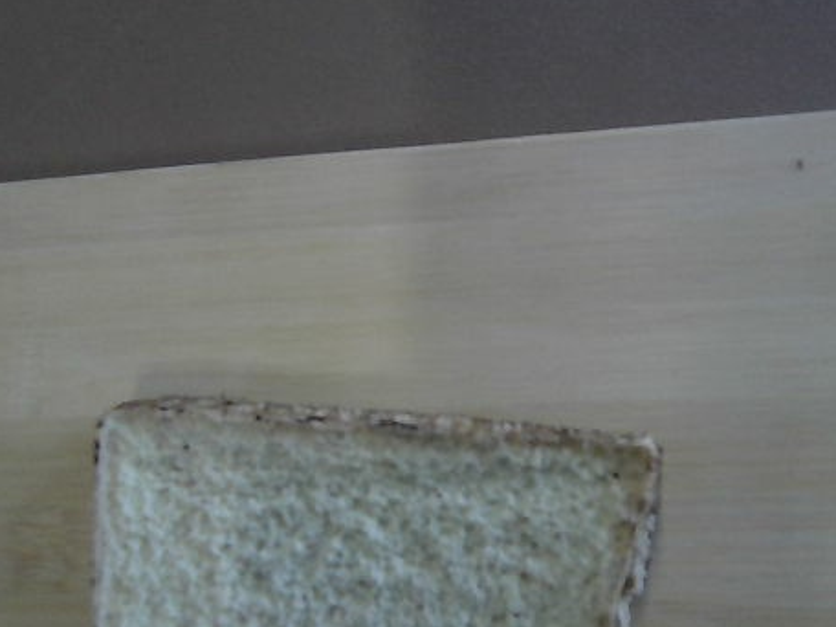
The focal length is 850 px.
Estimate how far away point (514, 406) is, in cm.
17.1
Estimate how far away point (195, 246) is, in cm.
18.5
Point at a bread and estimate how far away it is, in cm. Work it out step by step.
Pixel: (327, 578)
Endpoints: (96, 574), (642, 574)
Apparent size = 642 - 96 = 546 px
Actual size: about 11.0 cm
Depth = focal length * actual size / apparent size = 850 * 11.0 / 546 = 17.1 cm
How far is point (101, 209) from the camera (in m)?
0.19
